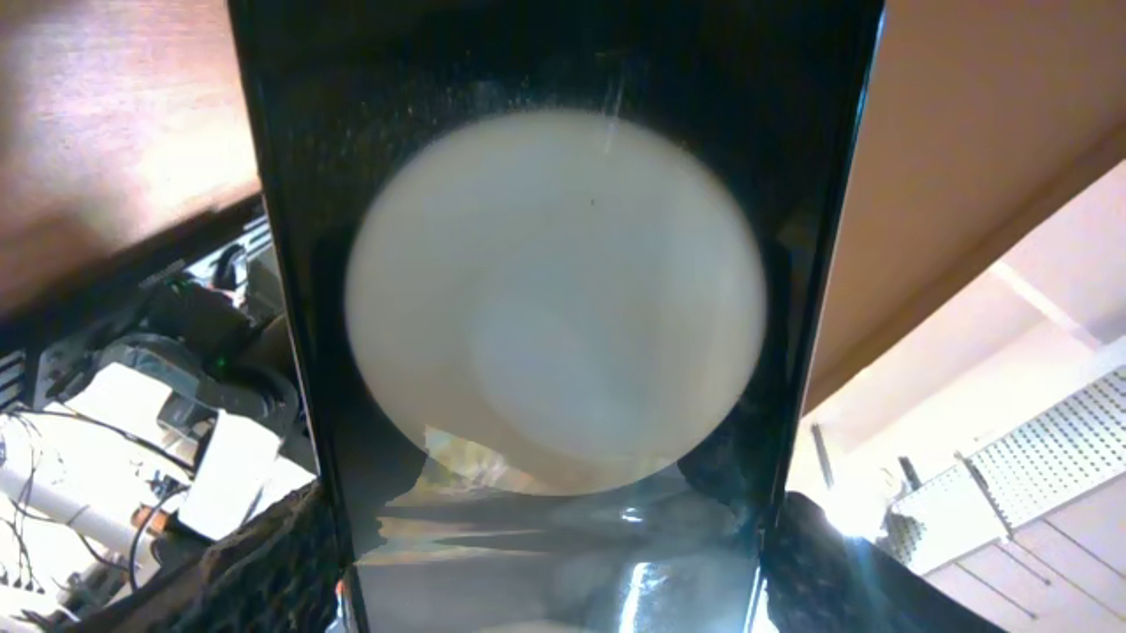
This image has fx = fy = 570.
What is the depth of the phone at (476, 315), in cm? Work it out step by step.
Actual size ~ 7.2 cm
Opposite edges: (287, 315), (817, 315)
Apparent size = 817 - 287 = 530 px
Distance = focal length * actual size / apparent size = 570 * 7.2 / 530 = 7.7 cm
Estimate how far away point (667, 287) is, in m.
0.075
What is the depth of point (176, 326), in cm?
43.4
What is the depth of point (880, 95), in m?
0.715
